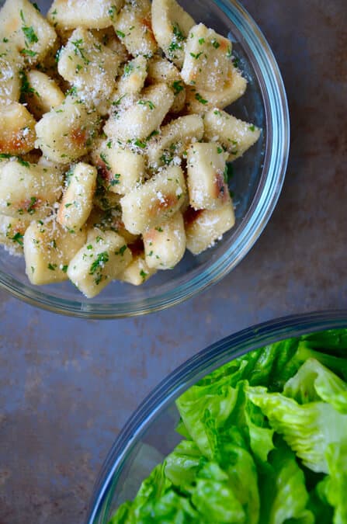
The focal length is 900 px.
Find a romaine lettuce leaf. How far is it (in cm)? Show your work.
Pixel: (224, 418)
Endpoints: (179, 398), (272, 438)
Size in the image = √((272 − 179)² + (438 − 398)²) = 101 px
Actual size ≈ 4.5 cm
Depth = focal length × actual size ÷ size in the image = 900 × 4.5 ÷ 101 = 40.1 cm
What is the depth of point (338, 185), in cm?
48.3
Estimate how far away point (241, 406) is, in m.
0.40
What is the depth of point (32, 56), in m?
0.42
